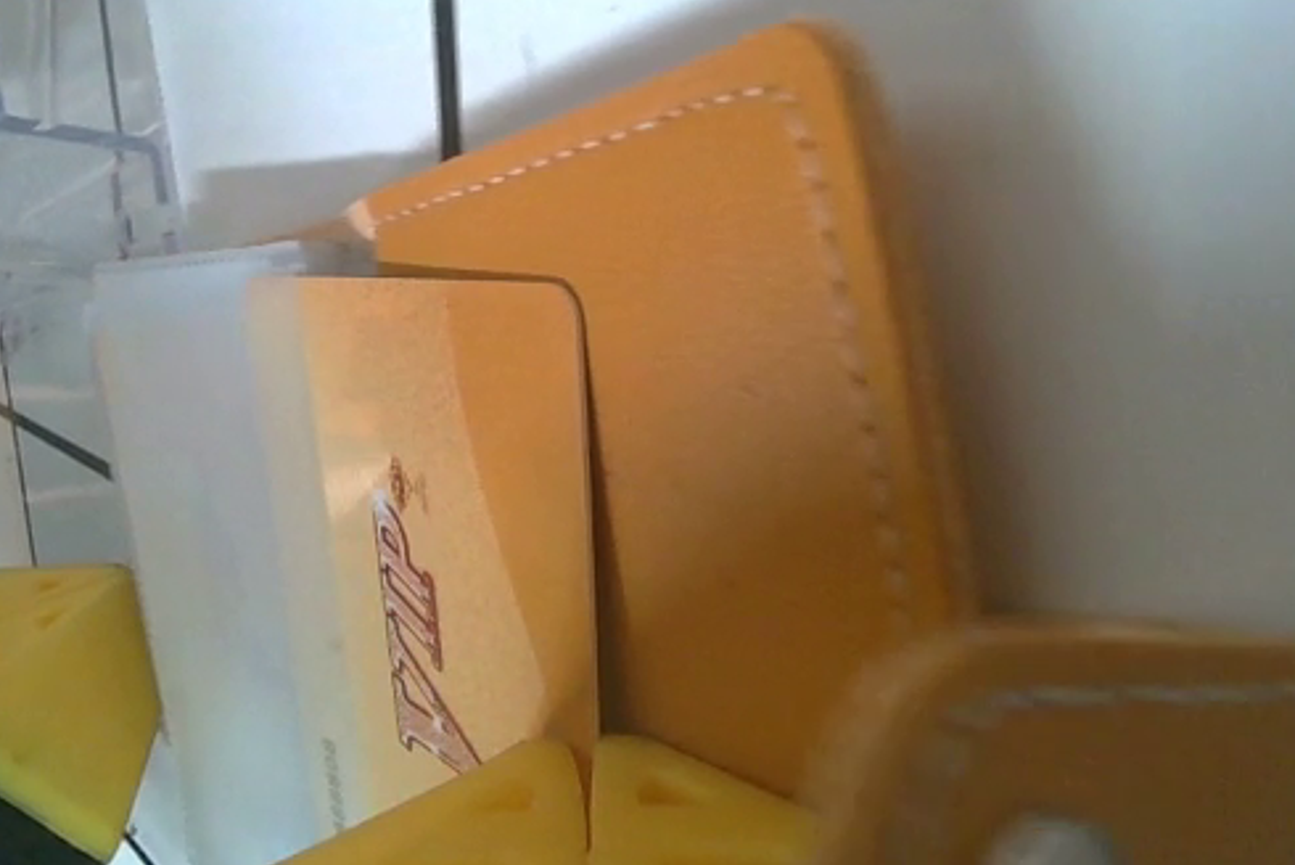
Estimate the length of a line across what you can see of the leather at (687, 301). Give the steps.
Real size ≈ 4.7 cm
Edge pixels: (591, 106), (864, 661)
Size in pixels = sqrt((864 - 591)^2 + (661 - 106)^2) = 619 px
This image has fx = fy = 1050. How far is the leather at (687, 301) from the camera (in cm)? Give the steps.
Depth = focal length * real size / size in pixels = 1050 * 4.7 / 619 = 8.0 cm
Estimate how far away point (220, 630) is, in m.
0.141
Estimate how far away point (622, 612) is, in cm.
9.0
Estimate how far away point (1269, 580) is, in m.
0.060
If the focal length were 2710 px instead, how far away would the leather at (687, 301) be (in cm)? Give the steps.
Depth = focal length * real size / size in pixels = 2710 * 4.7 / 619 = 20.6 cm
